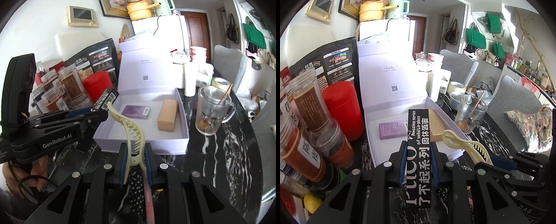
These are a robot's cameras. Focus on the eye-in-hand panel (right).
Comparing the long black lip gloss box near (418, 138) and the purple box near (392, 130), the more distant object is the purple box.
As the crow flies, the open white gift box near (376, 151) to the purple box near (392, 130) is seven centimetres.
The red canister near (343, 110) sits twenty centimetres from the camera.
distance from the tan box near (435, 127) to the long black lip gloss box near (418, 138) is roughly eighteen centimetres
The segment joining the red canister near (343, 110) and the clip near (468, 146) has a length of twenty-five centimetres.
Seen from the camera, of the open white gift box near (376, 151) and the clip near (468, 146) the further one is the open white gift box.
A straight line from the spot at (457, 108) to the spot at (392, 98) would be twenty-five centimetres long.
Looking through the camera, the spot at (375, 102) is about thirty centimetres away.
